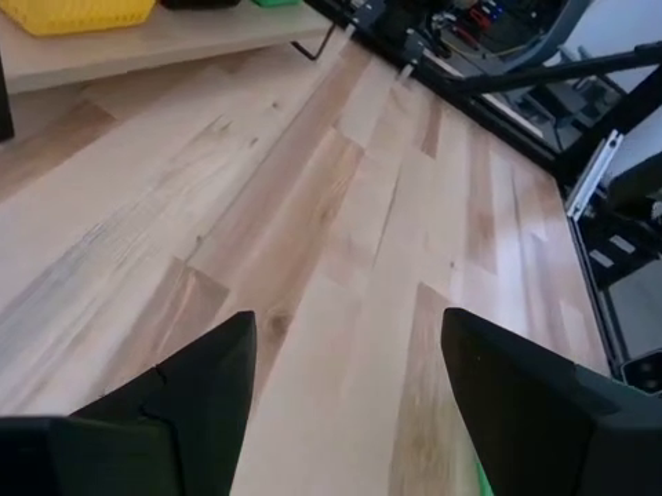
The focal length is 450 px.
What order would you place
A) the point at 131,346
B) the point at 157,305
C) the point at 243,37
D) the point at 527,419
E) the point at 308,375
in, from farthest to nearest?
1. the point at 243,37
2. the point at 308,375
3. the point at 157,305
4. the point at 131,346
5. the point at 527,419

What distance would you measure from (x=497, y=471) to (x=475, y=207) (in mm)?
484

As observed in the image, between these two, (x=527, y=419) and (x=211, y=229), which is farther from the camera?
(x=211, y=229)

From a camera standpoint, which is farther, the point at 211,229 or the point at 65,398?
the point at 211,229

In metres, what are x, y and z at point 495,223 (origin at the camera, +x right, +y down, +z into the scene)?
(0.194, -0.028, 0.537)

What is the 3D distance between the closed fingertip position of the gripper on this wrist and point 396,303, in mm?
250

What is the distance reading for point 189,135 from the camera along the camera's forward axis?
1.146 feet

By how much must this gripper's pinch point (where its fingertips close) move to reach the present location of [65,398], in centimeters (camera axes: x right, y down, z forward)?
(-12.4, 4.8, 8.3)

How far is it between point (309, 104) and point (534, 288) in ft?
1.025

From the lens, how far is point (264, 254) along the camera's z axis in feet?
1.024

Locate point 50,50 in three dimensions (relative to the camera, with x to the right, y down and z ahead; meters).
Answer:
(-0.167, -0.118, 0.256)

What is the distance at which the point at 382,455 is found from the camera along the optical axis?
261 millimetres

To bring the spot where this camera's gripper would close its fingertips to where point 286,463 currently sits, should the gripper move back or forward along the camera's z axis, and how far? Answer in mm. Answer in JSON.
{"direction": "forward", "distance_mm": 119}

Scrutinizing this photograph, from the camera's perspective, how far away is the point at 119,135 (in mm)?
309

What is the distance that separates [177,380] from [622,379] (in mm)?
494

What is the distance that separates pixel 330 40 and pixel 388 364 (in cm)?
49.7

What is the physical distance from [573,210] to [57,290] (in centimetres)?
69.5

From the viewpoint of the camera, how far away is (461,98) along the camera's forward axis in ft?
2.385

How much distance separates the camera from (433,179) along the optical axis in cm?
52.6

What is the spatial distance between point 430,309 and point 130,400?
13.00 inches

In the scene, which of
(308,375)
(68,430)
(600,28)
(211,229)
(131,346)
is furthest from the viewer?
(600,28)

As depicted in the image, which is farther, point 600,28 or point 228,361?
point 600,28

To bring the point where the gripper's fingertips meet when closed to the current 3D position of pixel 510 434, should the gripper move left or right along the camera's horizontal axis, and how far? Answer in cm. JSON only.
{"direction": "right", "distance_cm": 2.7}

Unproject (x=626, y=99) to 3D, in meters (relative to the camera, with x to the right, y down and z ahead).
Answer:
(0.440, -0.221, 0.685)

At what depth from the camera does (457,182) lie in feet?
1.820

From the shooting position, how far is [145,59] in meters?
0.308

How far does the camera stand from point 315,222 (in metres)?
0.363
